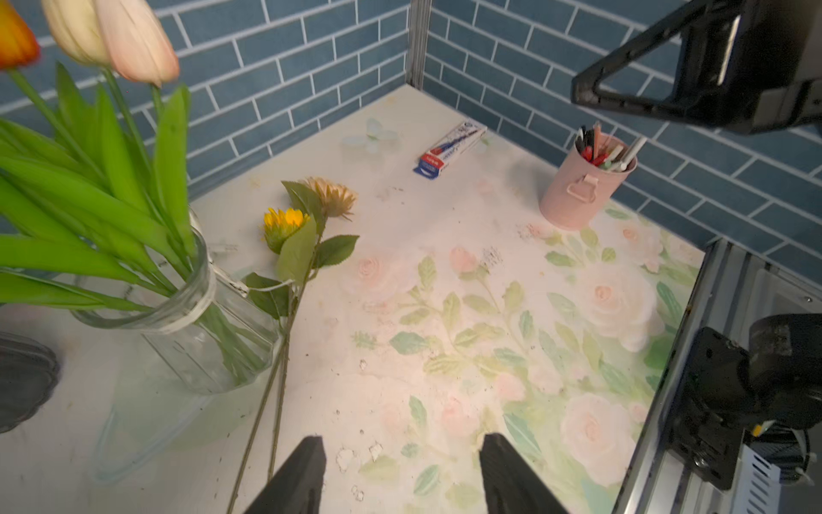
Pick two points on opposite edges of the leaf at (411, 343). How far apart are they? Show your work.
Physical size ≈ 5.1 cm
Opposite edges: (389, 343), (427, 343)
Size in the image = 427 - 389 = 38 px
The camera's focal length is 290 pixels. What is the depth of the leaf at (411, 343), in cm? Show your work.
Distance from the camera = focal length × physical size / size in the image = 290 × 5.1 / 38 = 38.9 cm
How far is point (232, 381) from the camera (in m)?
0.306
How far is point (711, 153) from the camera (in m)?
0.468
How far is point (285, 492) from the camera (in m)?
0.068
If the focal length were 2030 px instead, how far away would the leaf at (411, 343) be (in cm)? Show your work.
Distance from the camera = focal length × physical size / size in the image = 2030 × 5.1 / 38 = 272.4 cm
